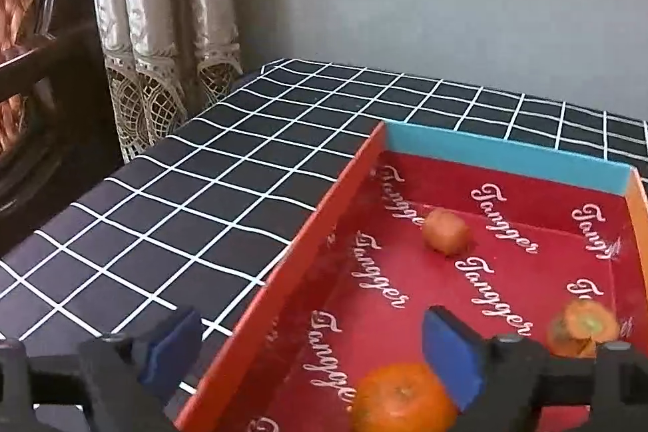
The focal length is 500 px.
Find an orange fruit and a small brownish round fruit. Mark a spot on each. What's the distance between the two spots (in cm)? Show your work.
Orange fruit: at (401, 408), depth ≈ 16.8 cm
Small brownish round fruit: at (446, 233), depth ≈ 27.7 cm
Gap across the image ≈ 7.0 cm
Depth gap = 27.7 - 16.8 = 10.9 cm
Straight-line distance = √(gap across the image² + depth gap²) = √(7.0² + 10.9²) = 13.0 cm
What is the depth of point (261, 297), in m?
0.184
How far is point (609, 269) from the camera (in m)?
0.261
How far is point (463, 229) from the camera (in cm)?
27.7
